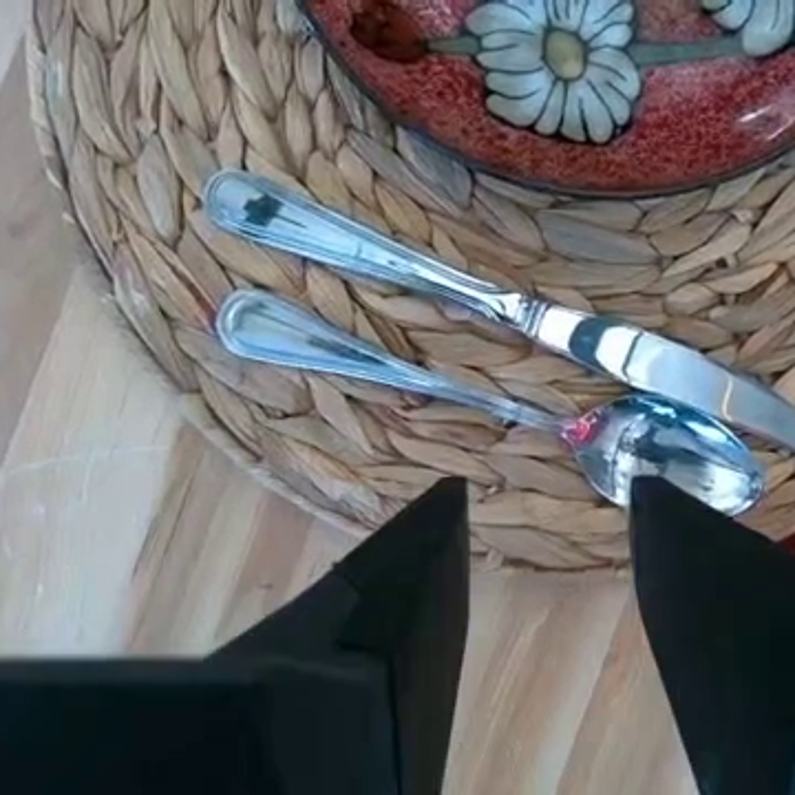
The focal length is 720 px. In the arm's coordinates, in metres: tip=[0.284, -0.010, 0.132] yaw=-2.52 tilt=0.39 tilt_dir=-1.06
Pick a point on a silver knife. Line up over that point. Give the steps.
Silver knife: pixel (257, 208)
Where the gripper would land: (497, 466)
Offset right in the image ~ -0.079 m
Offset up in the image ~ 0.082 m
Image right, in the arm's axes = (cos(yaw), sin(yaw)) = (cos(-2.52), sin(-2.52)) = (-0.813, -0.582)
Image up, in the arm's axes = (-sin(yaw), cos(yaw)) = (0.582, -0.813)
Move = offset right * image right + offset up * image up = -0.079 * (-0.813, -0.582) + 0.082 * (0.582, -0.813) = (0.112, -0.021) m
Goal = tip + move = (0.284, -0.010) + (0.112, -0.021) = (0.396, -0.031) m
Distance to move = sqrt(0.112**2 + (-0.021)**2) = 0.114 m
Lined up before the move (within 0.02 m)? 0.114 >= 0.02, so no
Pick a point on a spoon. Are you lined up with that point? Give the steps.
Spoon: pixel (641, 438)
Where the gripper would land: (497, 466)
Offset right in the image ~ 0.041 m
Offset up in the image ~ 0.010 m
Image right, in the arm's axes = (cos(yaw), sin(yaw)) = (cos(-2.52), sin(-2.52)) = (-0.813, -0.582)
Image up, in the arm's axes = (-sin(yaw), cos(yaw)) = (0.582, -0.813)
Move = offset right * image right + offset up * image up = 0.041 * (-0.813, -0.582) + 0.010 * (0.582, -0.813) = (-0.028, -0.032) m
Goal = tip + move = (0.284, -0.010) + (-0.028, -0.032) = (0.256, -0.042) m
Distance to move = sqrt((-0.028)**2 + (-0.032)**2) = 0.043 m
Lined up (within 0.02 m)? 0.043 >= 0.02, so no
